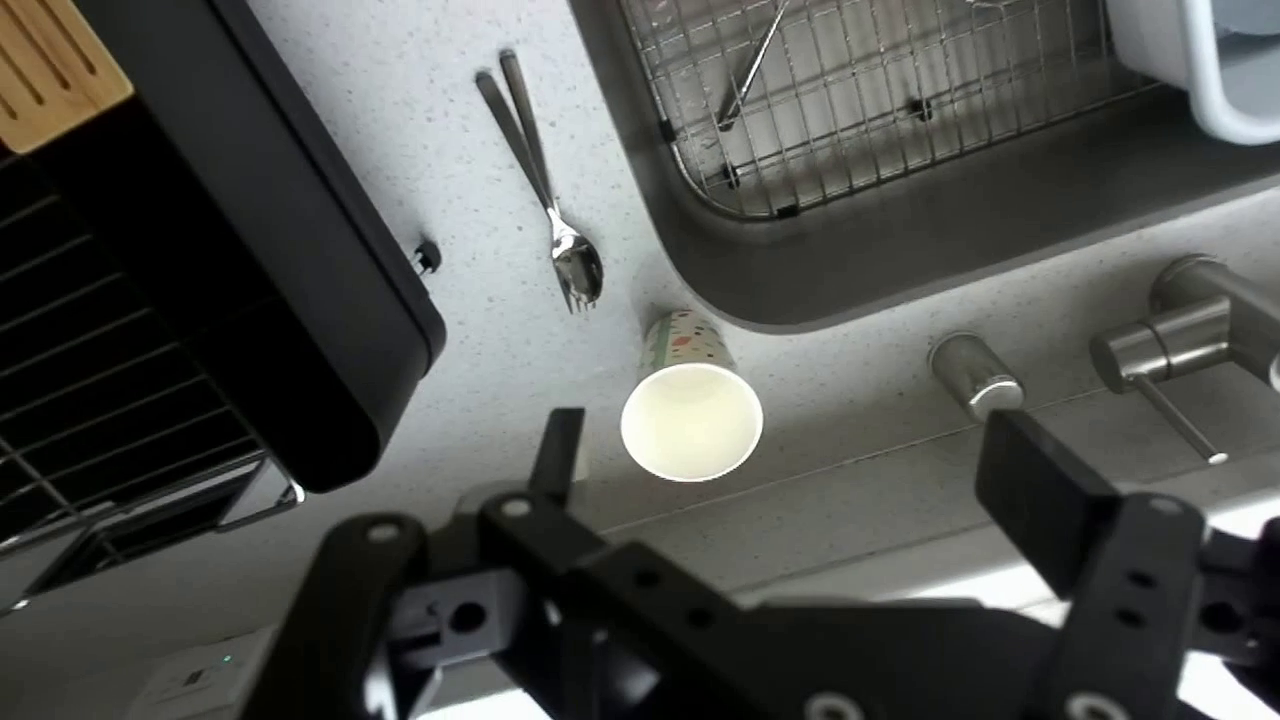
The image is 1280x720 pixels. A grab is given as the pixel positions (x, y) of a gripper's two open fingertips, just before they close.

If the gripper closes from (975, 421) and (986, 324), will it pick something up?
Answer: No

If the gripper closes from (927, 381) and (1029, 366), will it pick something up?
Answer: Yes

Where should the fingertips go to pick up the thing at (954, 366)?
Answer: [[924, 391], [1027, 352]]

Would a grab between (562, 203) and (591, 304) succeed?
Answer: No

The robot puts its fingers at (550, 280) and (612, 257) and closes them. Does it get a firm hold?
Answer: Yes

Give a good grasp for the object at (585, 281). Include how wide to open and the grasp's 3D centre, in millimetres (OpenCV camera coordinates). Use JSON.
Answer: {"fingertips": [[535, 268], [615, 231]], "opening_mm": 63, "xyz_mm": [-50, -79, 514]}

